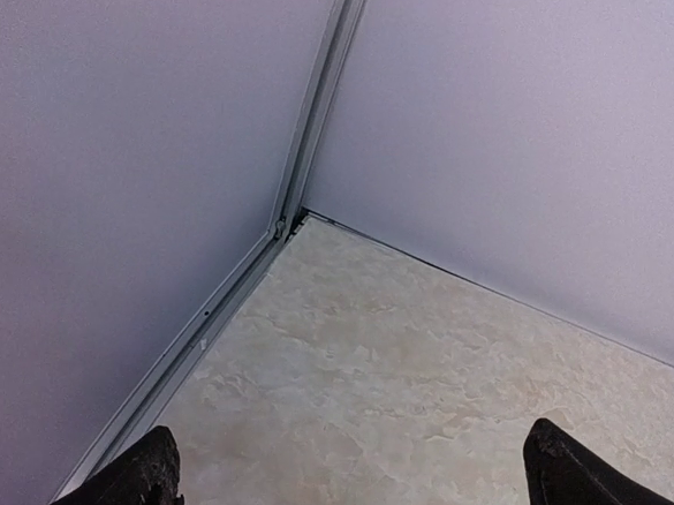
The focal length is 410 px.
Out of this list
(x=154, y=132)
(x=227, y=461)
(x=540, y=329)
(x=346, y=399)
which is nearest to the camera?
(x=154, y=132)

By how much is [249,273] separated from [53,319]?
0.830 ft

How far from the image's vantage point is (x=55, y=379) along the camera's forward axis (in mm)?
183

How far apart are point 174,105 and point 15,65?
0.12 metres

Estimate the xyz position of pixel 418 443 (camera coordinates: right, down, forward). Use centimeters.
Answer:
(6.3, 14.9, 29.0)

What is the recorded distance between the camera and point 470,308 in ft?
1.51

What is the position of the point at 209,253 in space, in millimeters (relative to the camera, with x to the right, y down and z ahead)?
(-113, 1, 348)

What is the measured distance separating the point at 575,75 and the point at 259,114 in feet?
1.15

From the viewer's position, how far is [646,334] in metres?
0.51

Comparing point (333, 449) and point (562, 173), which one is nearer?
point (333, 449)

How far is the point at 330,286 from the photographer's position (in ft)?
1.38

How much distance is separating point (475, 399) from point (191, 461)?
0.25m

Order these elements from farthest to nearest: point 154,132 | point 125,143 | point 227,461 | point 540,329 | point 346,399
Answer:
1. point 540,329
2. point 346,399
3. point 227,461
4. point 154,132
5. point 125,143

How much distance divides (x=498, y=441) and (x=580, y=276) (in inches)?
11.78

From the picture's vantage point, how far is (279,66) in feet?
1.08

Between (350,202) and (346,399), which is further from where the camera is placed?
(350,202)

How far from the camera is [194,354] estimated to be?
11.85 inches

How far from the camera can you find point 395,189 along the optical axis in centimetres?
50.1

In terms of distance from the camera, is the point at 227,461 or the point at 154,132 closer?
the point at 154,132

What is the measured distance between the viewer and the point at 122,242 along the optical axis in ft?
0.71

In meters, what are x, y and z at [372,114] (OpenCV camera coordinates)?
(0.042, -0.163, 0.462)

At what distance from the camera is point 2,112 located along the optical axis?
104 mm

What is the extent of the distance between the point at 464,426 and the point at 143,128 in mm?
324
